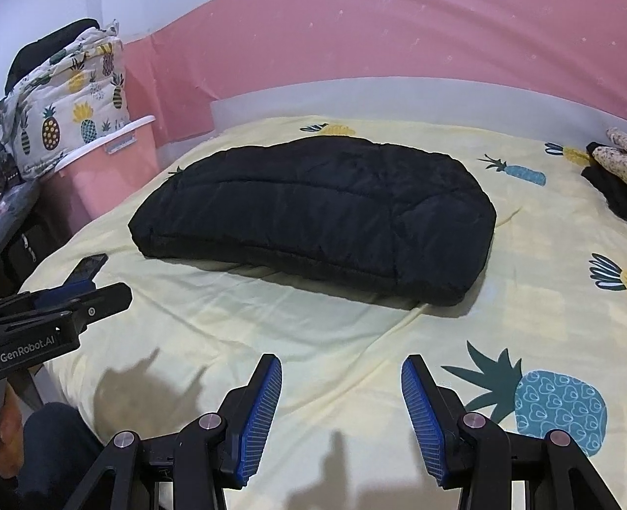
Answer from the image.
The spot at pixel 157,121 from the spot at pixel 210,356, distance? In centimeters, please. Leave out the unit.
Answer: 142.0
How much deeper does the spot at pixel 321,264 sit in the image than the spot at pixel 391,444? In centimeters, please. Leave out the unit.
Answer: 11.0
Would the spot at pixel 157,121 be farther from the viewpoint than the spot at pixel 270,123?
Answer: yes
